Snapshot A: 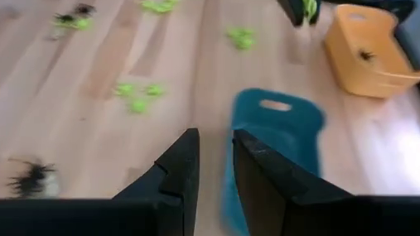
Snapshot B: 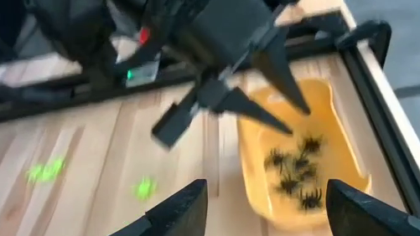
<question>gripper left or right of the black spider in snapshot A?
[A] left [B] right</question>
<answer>[B] right</answer>
